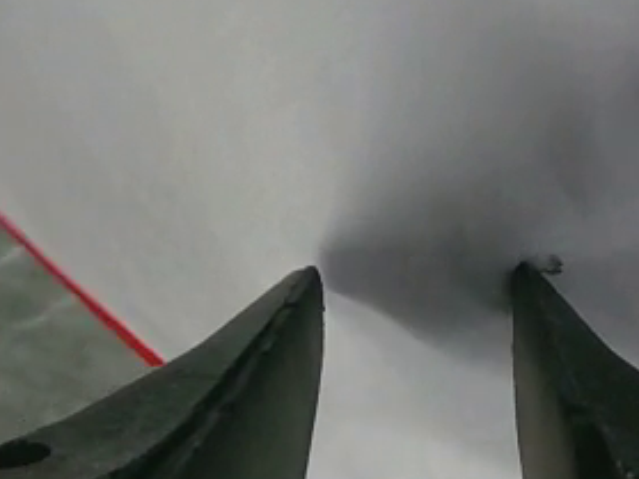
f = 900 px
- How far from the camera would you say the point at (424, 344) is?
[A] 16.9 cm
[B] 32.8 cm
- A
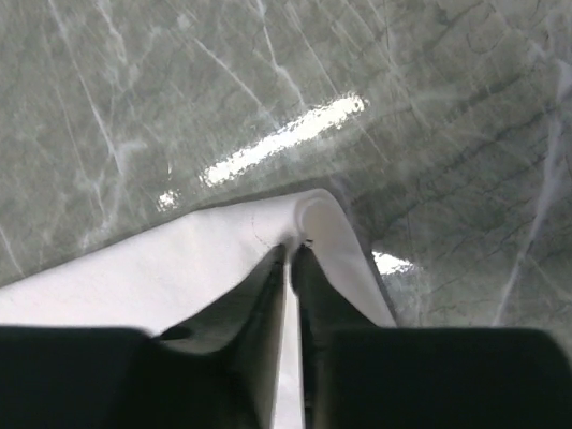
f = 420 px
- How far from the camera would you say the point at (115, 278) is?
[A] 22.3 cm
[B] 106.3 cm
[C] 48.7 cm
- A
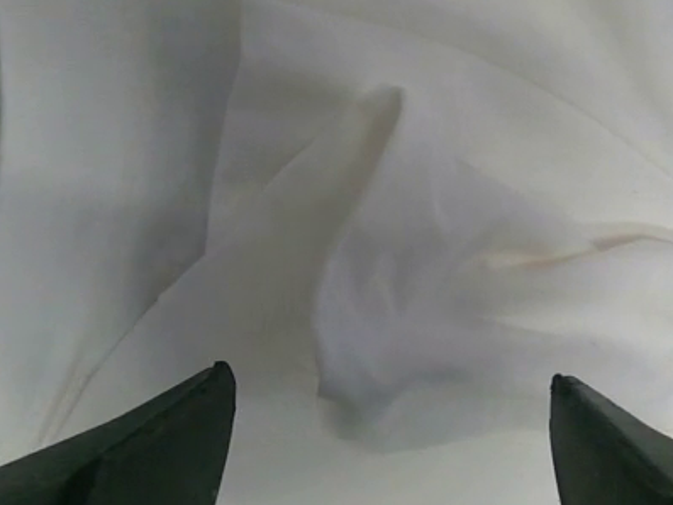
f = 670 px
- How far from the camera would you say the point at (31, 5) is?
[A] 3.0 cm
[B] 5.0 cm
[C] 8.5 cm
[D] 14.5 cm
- D
